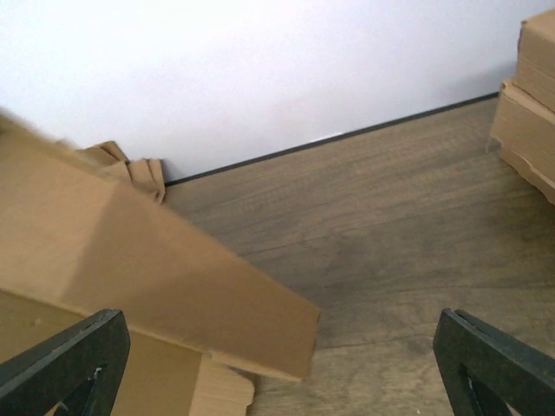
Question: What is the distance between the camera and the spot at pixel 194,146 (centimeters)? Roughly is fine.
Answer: 54 centimeters

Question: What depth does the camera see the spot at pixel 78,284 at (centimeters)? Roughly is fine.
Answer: 13 centimeters

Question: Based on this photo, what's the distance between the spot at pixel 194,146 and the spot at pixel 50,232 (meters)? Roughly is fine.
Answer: 0.43 meters

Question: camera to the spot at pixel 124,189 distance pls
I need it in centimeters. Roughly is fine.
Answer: 14 centimeters

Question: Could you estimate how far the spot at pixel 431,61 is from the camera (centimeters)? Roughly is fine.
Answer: 45 centimeters

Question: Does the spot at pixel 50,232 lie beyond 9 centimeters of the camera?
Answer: Yep

